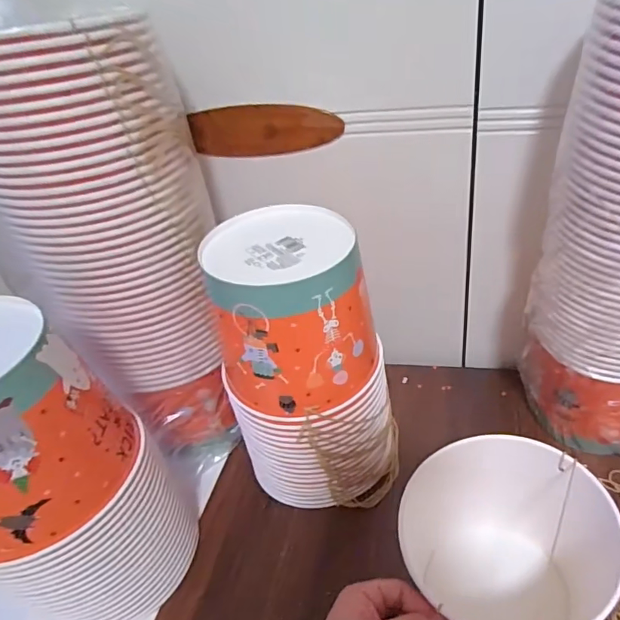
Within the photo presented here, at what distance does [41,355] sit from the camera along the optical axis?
356 mm

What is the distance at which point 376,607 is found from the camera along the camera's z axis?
0.32 meters

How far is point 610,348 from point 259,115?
1.384ft

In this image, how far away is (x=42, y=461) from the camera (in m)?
0.36

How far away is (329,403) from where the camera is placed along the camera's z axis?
435 millimetres

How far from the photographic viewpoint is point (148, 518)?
494 millimetres

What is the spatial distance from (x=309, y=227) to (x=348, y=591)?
11.82 inches

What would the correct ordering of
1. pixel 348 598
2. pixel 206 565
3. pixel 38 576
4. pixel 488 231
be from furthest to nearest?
1. pixel 488 231
2. pixel 206 565
3. pixel 38 576
4. pixel 348 598

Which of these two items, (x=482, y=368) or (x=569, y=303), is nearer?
(x=569, y=303)

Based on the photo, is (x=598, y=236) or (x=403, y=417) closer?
(x=598, y=236)

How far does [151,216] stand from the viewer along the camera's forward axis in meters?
0.45

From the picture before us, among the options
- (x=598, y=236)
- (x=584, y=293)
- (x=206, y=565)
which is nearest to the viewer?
(x=598, y=236)

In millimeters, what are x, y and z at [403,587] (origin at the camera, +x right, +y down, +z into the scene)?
(68, 199, 324)

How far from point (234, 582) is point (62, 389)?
260 millimetres

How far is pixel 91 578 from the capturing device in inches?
18.25

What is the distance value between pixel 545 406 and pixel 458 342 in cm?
17.1

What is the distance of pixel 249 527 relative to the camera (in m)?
0.53

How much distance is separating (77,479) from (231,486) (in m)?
0.23

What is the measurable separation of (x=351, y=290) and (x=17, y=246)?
0.29 meters

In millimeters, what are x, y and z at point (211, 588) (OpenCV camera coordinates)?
(-94, 278, 477)

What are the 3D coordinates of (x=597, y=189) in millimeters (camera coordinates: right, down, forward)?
(222, -91, 353)

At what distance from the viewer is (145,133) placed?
0.43m

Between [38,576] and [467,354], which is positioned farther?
[467,354]
